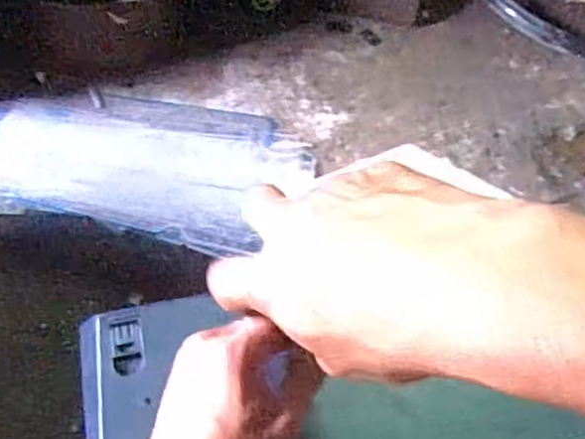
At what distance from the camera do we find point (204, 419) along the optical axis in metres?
0.364

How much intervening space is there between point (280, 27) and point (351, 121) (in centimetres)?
19.6

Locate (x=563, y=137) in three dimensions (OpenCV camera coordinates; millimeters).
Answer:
(366, -111, 921)

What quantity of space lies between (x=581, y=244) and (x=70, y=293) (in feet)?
2.378

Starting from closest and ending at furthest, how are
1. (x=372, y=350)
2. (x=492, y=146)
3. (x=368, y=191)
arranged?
(x=372, y=350) < (x=368, y=191) < (x=492, y=146)

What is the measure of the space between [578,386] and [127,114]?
81.9cm

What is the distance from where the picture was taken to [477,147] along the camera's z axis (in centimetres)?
90.6

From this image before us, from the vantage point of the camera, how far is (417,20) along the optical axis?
3.289 ft

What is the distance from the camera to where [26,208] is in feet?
2.757

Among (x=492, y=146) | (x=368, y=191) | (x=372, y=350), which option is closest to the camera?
(x=372, y=350)

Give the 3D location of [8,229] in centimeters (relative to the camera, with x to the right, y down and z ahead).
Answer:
(-36.0, 1.3, 83.1)

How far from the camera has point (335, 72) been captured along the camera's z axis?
0.961 m

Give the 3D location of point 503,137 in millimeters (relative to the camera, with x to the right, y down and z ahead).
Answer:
(284, -111, 918)

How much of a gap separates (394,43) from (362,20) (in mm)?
62

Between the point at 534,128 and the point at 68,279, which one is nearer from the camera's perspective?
the point at 68,279

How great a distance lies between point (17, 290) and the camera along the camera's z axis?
81.5 cm

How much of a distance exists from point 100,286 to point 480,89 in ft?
1.918

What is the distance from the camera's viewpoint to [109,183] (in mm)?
859

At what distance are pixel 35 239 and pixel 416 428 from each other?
1.860ft

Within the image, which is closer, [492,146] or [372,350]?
[372,350]

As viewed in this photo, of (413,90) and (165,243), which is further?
(413,90)

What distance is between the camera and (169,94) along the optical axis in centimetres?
94.2

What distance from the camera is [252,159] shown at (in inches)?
34.94
